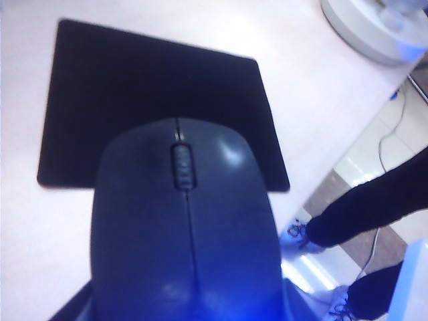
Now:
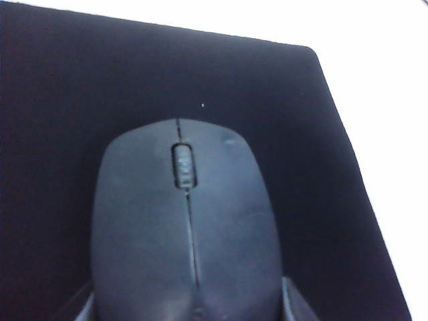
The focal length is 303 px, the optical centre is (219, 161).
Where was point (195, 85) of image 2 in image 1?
[186, 72]
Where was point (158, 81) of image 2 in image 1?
[168, 69]
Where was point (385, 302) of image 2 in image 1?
[274, 178]
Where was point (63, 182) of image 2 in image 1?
[126, 100]
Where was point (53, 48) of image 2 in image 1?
[123, 51]
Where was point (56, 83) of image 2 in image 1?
[124, 64]
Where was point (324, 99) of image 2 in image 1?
[256, 87]
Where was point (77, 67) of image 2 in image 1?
[133, 59]
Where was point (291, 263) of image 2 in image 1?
hidden
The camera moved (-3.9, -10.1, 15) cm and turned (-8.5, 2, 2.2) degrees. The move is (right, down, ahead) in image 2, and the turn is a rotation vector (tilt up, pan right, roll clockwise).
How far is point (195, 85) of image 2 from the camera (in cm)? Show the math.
Same point in image 1: (186, 72)
Lens distortion: small
Corrected for the turn = (186, 72) rotated by (8.5, -2, -2.2) degrees = (169, 22)
Shift in y = 22 − 85 = -63 px
Pixels from centre = 22 − 161 = -139 px
Depth = (focal length × move down − pixels from centre × move ahead) ÷ shift = (303 × (-10.1) − (-139) × 15) ÷ (-63) = (-3060.3 − (-2085)) ÷ (-63) = -975.3 ÷ (-63) = 15.5 cm
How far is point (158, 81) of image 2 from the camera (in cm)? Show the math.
Same point in image 1: (168, 69)
Lens distortion: small
Corrected for the turn = (168, 69) rotated by (8.5, -2, -2.2) degrees = (149, 19)
Shift in y = 19 − 81 = -62 px
Pixels from centre = 19 − 161 = -142 px
Depth = (focal length × move down − pixels from centre × move ahead) ÷ shift = (303 × (-10.1) − (-142) × 15) ÷ (-62) = (-3060.3 − (-2130)) ÷ (-62) = -930.3 ÷ (-62) = 15.0 cm
